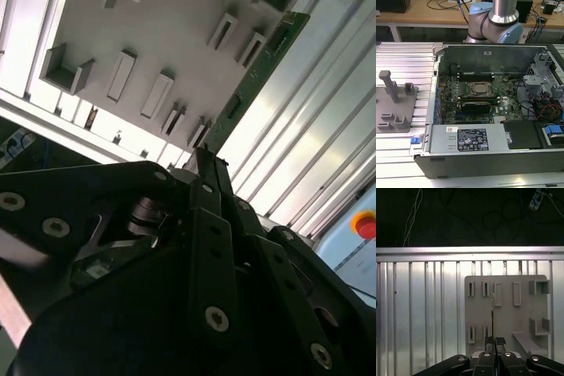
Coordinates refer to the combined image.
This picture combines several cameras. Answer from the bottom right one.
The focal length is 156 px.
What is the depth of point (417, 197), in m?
1.228
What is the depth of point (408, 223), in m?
1.222
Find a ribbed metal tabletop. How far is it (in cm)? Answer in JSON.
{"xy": [418, 305], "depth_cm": 38.8}
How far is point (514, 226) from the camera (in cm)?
123.4
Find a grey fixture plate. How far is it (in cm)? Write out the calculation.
Position in the image: (512, 325)
Endpoints: (465, 317), (547, 315)
Span in pixels = √((547 − 465)² + (317 − 315)²) = 82 px
True span ≈ 20.6 cm
Depth = focal length × true span ÷ span in pixels = 156 × 20.6 ÷ 82 = 39.2 cm
